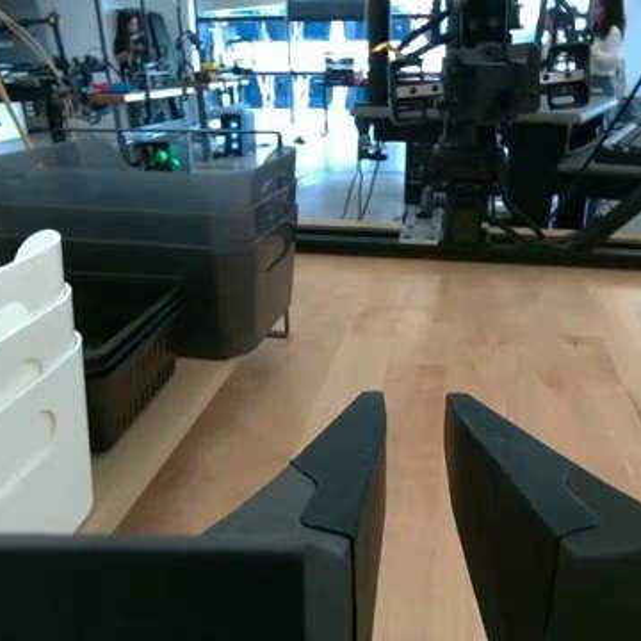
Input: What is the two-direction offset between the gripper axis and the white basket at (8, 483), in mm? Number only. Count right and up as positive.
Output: [-134, -64]
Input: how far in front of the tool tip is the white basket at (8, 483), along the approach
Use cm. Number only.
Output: 7.2
